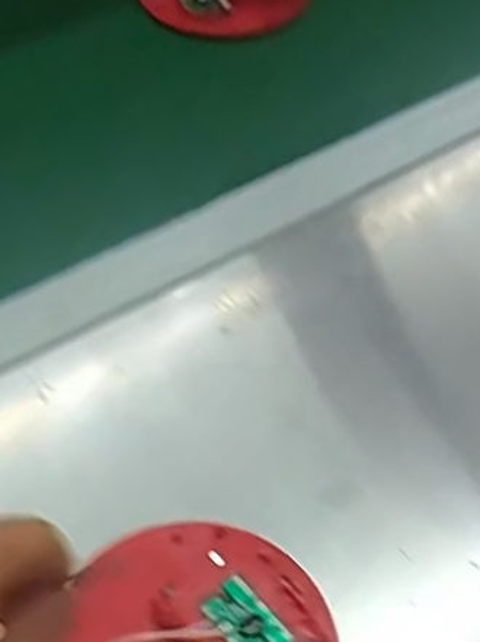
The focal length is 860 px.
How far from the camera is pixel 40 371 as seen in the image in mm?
436

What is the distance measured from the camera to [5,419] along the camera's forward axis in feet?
1.364

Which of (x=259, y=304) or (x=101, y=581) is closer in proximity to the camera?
(x=101, y=581)

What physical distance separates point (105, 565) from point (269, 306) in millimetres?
167

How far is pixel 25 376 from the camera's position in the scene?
1.423 feet

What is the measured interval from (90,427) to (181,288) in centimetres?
9.3

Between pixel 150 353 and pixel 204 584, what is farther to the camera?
pixel 150 353

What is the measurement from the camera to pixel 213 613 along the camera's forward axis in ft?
1.096

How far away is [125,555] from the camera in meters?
0.363

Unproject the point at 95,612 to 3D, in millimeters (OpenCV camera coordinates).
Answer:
(-59, 118, 342)

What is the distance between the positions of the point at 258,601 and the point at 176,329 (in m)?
0.161

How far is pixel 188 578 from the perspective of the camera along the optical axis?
34.2 cm

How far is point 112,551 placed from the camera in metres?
0.363

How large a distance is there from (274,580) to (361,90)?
31.44 inches

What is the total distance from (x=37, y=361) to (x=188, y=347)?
7.7 cm

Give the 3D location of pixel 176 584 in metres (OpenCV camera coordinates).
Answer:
(-0.026, 0.106, 0.342)

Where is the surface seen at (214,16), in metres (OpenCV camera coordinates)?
(-0.017, -0.208, 0.614)

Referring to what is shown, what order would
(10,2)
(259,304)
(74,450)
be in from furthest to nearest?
(10,2), (259,304), (74,450)

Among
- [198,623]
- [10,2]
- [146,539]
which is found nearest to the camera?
[198,623]

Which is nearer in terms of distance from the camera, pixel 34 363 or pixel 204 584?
pixel 204 584

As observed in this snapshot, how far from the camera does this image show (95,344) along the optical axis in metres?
0.448

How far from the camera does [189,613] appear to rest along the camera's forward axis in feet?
1.096

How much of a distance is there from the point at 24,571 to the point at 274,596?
0.522 feet
